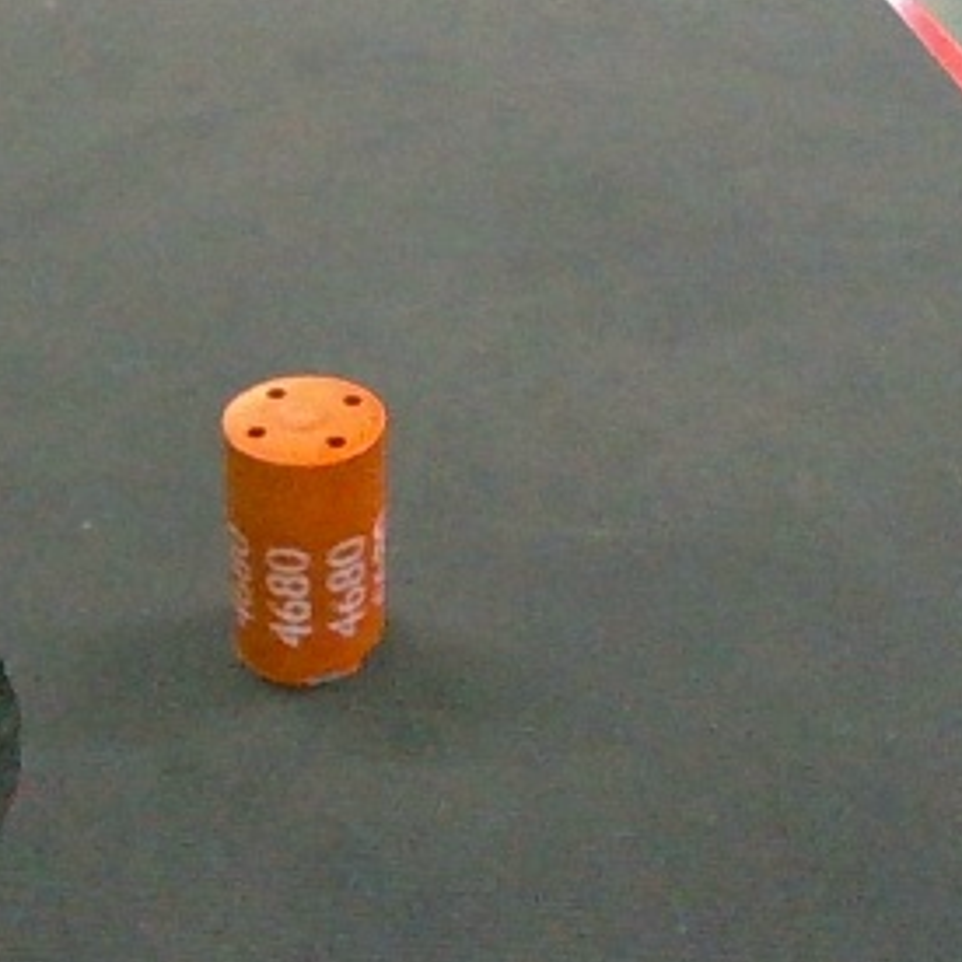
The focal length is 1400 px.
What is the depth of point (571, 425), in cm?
50.6
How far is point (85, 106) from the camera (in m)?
0.749
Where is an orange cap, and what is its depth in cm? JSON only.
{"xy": [309, 529], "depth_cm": 36.7}
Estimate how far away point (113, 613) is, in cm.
41.2
